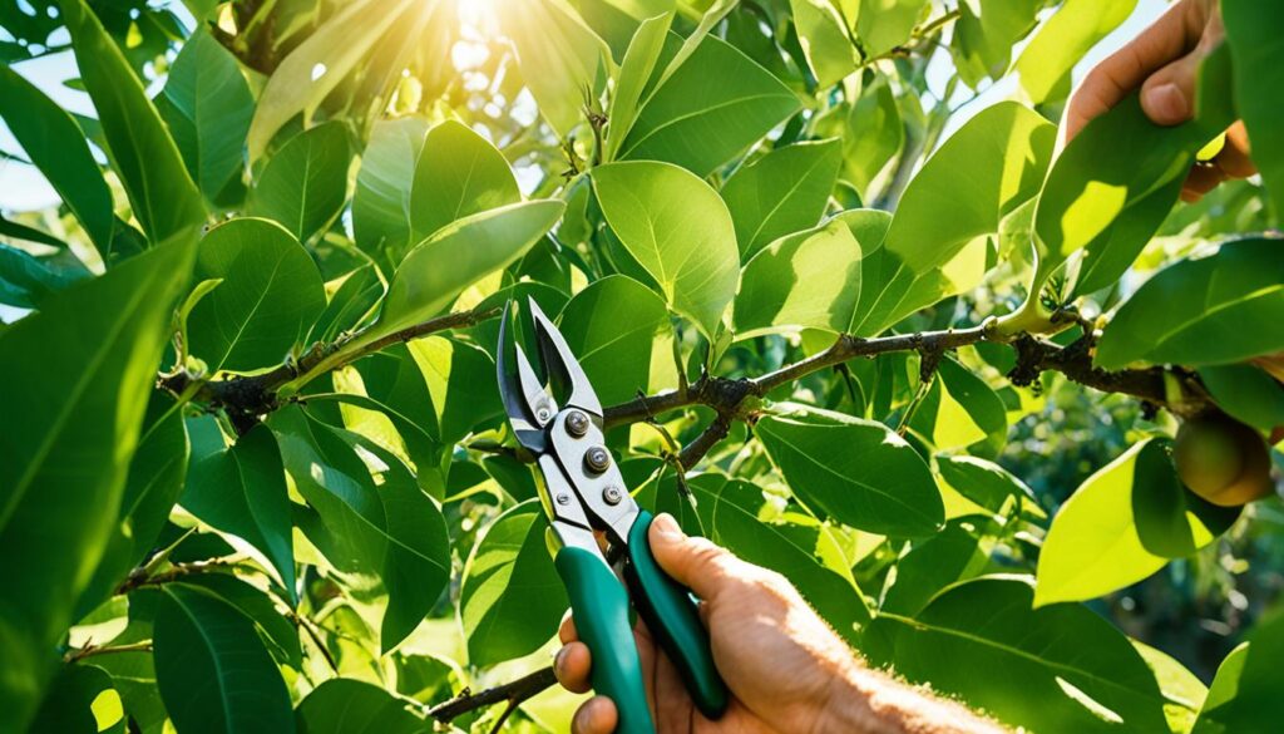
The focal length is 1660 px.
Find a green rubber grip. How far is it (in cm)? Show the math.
Position in the image: (673, 621)
Opposite edges: (630, 528), (719, 717)
Size in the image = √((719 - 630)² + (717 - 528)²) = 209 px
True size ≈ 11.9 cm
Depth = focal length · true size / size in the image = 1660 · 11.9 / 209 = 94.5 cm
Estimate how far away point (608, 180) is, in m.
0.890
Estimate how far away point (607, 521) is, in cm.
96.0
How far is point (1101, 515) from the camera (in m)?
0.826
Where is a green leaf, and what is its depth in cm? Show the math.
Position in the image: (1125, 181)
Opposite edges: (1046, 269), (1228, 58)
Size in the image = √((1228 - 1046)² + (269 - 58)²) = 279 px
True size ≈ 13.4 cm
Depth = focal length · true size / size in the image = 1660 · 13.4 / 279 = 79.7 cm
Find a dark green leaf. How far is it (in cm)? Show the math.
Position in the image: (854, 473)
Opposite edges: (756, 424), (944, 517)
Size in the image = √((944 - 756)² + (517 - 424)²) = 210 px
True size ≈ 12.0 cm
Depth = focal length · true size / size in the image = 1660 · 12.0 / 210 = 94.9 cm
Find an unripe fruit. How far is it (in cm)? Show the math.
Position in the image: (1223, 461)
Opposite edges: (1178, 432), (1272, 489)
Size in the image = √((1272 - 1178)² + (489 - 432)²) = 110 px
True size ≈ 5.3 cm
Depth = focal length · true size / size in the image = 1660 · 5.3 / 110 = 80.0 cm
